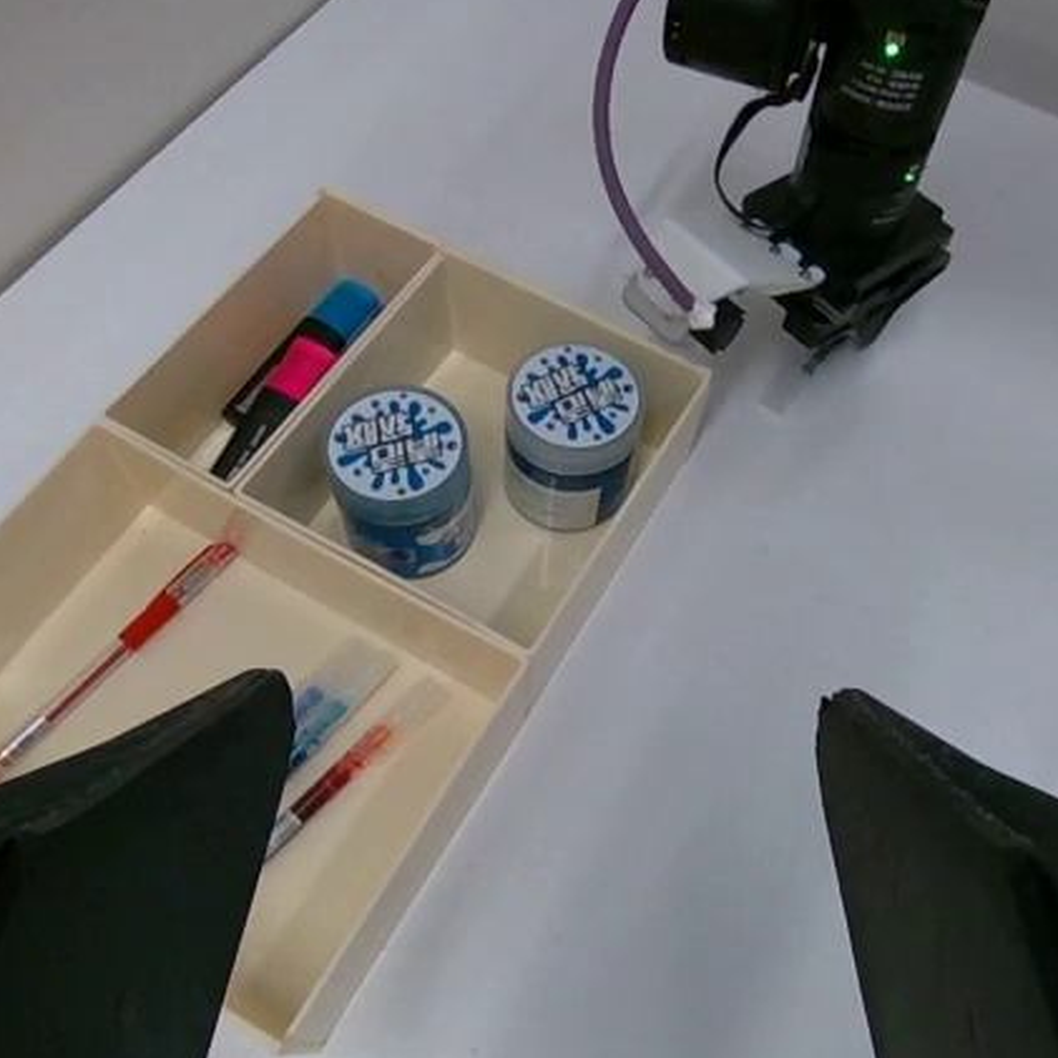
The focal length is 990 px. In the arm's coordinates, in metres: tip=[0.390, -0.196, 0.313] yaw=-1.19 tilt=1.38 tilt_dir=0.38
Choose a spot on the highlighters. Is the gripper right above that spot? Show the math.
Highlighters: pixel (300, 368)
Going straight down, the gripper lands at: (542, 973)
Offset right in the picture ≈ -0.133 m
Offset up in the picture ≈ 0.281 m
Picture right, in the arm's axes = (cos(yaw), sin(yaw)) = (cos(-1.19), sin(-1.19)) = (0.372, -0.928)
Picture up, in the arm's axes = (-sin(yaw), cos(yaw)) = (0.928, 0.372)
Move = offset right × picture right + offset up × picture up = -0.133 × (0.372, -0.928) + 0.281 × (0.928, 0.372) = (0.211, 0.228) m
Target = tip + move = (0.390, -0.196) + (0.211, 0.228) = (0.601, 0.032) m
Distance to move = √(0.211² + 0.228²) = 0.311 m
Lined up (within 0.02 m)? 0.311 ≥ 0.02, so no
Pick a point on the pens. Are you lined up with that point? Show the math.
Pens: pixel (111, 662)
Going straight down, the gripper lands at: (542, 973)
Offset right in the picture ≈ -0.203 m
Offset up in the picture ≈ 0.129 m
Picture right, in the arm's axes = (cos(yaw), sin(yaw)) = (cos(-1.19), sin(-1.19)) = (0.372, -0.928)
Picture up, in the arm's axes = (-sin(yaw), cos(yaw)) = (0.928, 0.372)
Move = offset right × picture right + offset up × picture up = -0.203 × (0.372, -0.928) + 0.129 × (0.928, 0.372) = (0.044, 0.236) m
Target = tip + move = (0.390, -0.196) + (0.044, 0.236) = (0.434, 0.040) m
Distance to move = √(0.044² + 0.236²) = 0.240 m
Lined up (within 0.02 m)? 0.240 ≥ 0.02, so no
